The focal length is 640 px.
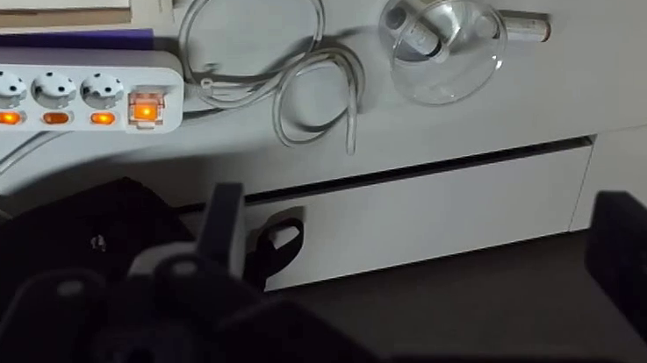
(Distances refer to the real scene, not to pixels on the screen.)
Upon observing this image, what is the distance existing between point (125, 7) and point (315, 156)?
0.28 m

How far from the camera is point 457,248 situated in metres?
0.93

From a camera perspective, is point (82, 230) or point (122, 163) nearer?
point (82, 230)

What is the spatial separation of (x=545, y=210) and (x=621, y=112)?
0.17m

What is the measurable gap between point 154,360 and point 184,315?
0.02m

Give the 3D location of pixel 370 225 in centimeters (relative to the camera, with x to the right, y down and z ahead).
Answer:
(6.0, 5.7, 84.8)

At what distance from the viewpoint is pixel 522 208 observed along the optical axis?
0.91 m

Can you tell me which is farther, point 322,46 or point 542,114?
point 542,114

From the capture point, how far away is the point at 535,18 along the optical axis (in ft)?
2.29

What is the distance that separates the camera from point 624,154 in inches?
35.13

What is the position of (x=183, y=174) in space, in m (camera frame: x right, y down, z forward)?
(-0.157, -0.008, 0.719)

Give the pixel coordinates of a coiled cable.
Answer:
(313, 74)

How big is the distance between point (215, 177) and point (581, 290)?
0.54 metres

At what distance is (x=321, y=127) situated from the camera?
2.367 feet

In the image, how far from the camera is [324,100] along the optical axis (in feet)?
2.29

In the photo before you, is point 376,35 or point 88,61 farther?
point 376,35

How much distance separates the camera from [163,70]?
0.58 m

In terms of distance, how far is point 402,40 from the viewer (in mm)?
657
